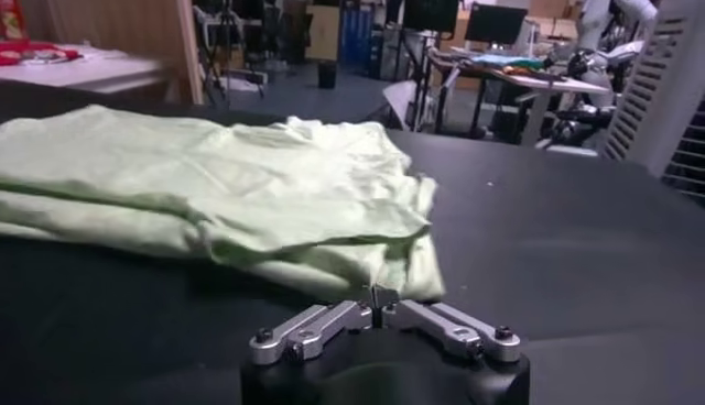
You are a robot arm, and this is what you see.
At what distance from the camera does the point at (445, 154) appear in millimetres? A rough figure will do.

545 mm

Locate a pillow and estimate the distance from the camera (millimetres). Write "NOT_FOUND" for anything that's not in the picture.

NOT_FOUND

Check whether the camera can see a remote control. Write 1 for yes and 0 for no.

0

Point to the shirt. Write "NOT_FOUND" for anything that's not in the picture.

(221, 187)

